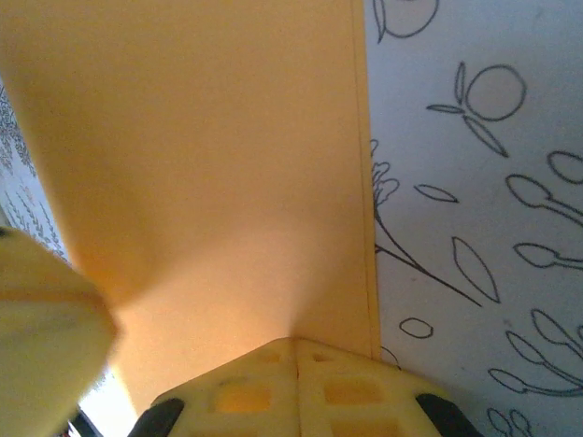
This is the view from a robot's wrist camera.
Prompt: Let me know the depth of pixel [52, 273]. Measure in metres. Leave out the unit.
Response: 0.081

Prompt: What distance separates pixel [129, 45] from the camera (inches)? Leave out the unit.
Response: 3.6

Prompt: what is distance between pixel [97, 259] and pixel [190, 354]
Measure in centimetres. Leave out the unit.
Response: 6.8

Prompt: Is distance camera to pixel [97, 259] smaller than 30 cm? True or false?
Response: True

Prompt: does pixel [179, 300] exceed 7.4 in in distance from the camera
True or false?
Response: False

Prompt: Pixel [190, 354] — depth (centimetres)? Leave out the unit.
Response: 13.4

